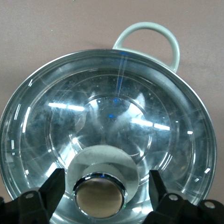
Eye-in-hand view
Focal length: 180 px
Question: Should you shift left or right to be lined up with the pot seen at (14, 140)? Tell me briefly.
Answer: Left.

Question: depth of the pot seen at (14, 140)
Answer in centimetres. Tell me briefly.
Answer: Roughly 20.2 centimetres.

